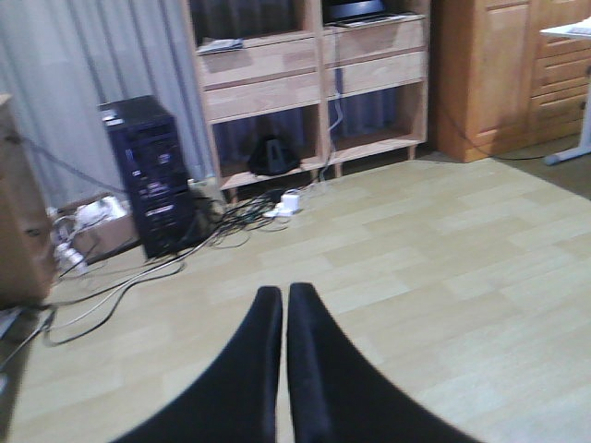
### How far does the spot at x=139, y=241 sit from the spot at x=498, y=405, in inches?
I get 60.7 in.

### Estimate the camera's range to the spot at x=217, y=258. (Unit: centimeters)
191.4 cm from the camera.

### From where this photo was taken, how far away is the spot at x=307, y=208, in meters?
2.220 m from the camera.

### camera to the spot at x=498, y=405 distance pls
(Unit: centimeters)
Approximately 113.5 cm.

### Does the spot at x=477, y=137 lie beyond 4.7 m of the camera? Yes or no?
no

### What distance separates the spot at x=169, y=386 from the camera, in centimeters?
Close to 132.4 cm.

